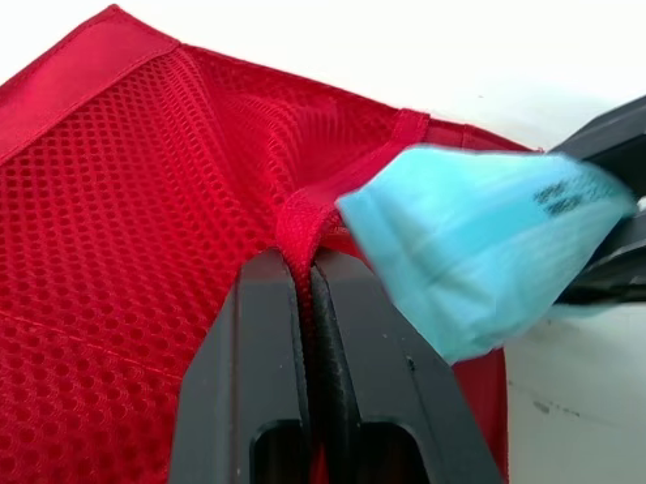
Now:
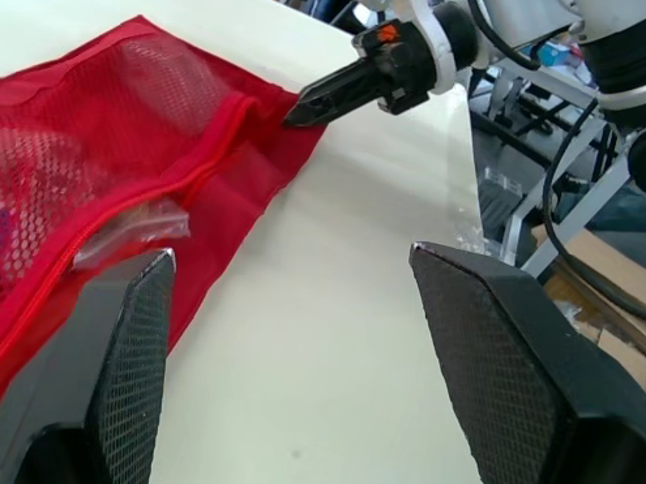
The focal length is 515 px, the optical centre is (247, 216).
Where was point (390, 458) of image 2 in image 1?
out of view
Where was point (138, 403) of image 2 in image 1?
on the gripper
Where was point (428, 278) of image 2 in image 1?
on the gripper
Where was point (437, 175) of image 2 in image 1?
out of view
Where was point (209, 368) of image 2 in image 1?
out of view
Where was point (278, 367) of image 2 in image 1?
out of view
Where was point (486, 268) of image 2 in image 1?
on the gripper
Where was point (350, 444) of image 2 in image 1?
out of view
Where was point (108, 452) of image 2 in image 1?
on the gripper
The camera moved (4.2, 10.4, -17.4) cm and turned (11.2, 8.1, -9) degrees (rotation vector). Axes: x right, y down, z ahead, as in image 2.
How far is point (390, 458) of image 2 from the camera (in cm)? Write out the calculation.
Match in image 1: out of view, so can't triangulate
Depth by eye ≈ 19.8 cm
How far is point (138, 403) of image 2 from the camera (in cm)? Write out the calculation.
Match in image 1: it moves with the camera, so can't triangulate
Depth by eye ≈ 7.5 cm
